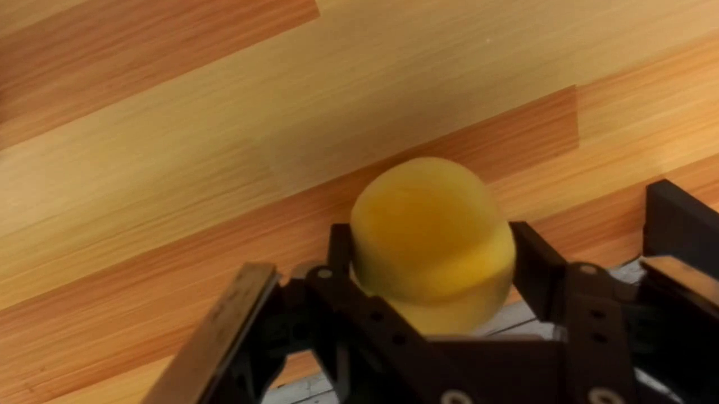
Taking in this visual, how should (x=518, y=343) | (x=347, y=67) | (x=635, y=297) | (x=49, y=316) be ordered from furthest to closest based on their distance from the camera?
(x=49, y=316) → (x=347, y=67) → (x=635, y=297) → (x=518, y=343)

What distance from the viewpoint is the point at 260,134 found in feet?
0.521

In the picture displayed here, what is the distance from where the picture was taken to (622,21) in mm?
153

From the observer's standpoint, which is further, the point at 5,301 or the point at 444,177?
the point at 5,301

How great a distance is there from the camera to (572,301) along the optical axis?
10.5cm

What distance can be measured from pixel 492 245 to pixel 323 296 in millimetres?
62

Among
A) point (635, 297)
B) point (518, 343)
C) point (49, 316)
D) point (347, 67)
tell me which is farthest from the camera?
point (49, 316)

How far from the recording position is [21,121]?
0.480 ft

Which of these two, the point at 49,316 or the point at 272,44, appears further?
the point at 49,316

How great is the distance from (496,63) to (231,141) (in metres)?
0.105

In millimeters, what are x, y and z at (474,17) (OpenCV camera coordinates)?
(40, -66, 146)

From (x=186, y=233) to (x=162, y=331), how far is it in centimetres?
6.2

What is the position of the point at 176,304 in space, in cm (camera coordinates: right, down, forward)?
(-8.8, 4.8, 19.7)

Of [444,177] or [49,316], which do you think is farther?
[49,316]

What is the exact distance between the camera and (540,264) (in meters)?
0.145

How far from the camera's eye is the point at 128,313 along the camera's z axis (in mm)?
196

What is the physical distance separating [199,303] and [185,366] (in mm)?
119

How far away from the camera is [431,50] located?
0.492ft

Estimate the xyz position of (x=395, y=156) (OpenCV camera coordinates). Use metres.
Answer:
(0.014, -0.019, 0.170)

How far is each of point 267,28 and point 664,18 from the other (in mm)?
146

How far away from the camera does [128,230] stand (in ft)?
0.569

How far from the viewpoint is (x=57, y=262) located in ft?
0.581

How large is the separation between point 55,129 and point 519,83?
17.3 cm
